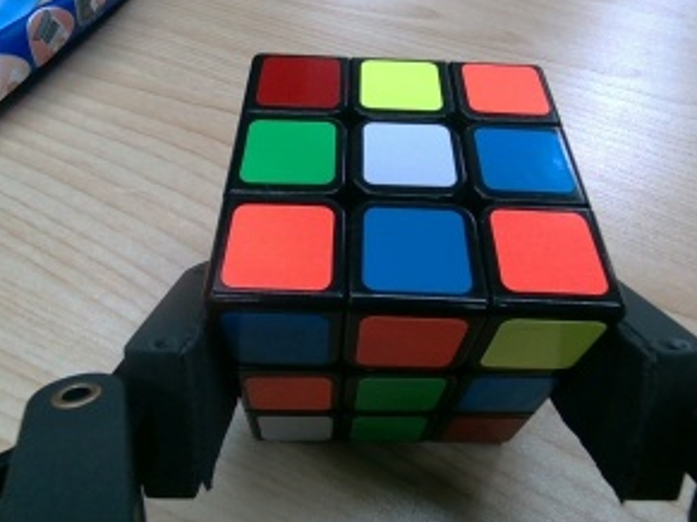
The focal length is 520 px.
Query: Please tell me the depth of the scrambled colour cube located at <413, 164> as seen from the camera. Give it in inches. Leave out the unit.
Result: 3.0
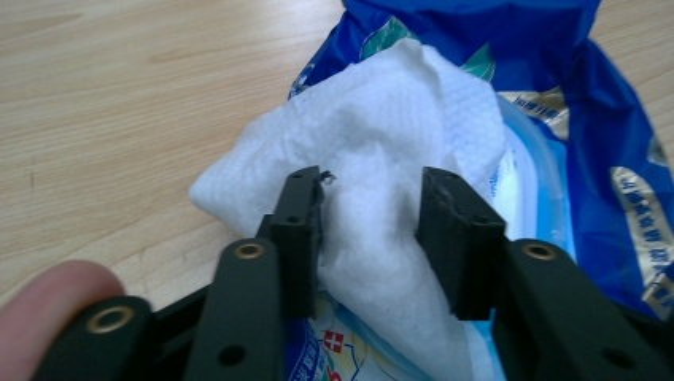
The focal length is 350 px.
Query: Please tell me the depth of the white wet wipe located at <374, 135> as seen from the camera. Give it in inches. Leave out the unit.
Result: 4.1
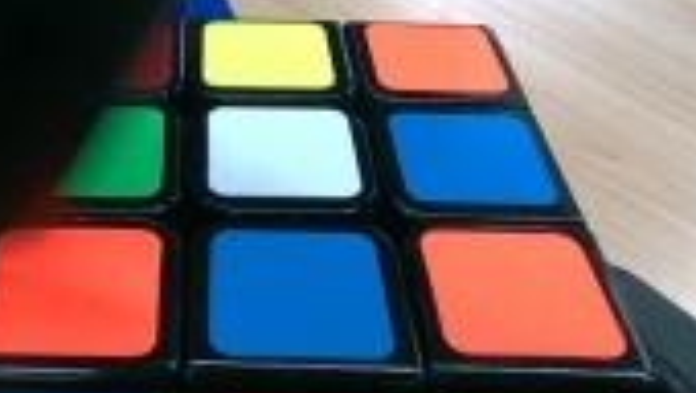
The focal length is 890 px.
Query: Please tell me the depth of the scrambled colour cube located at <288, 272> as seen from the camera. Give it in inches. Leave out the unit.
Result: 2.7
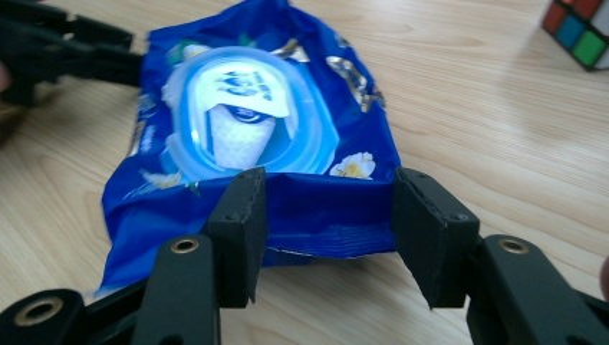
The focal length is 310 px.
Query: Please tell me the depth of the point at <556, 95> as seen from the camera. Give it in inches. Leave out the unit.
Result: 6.8
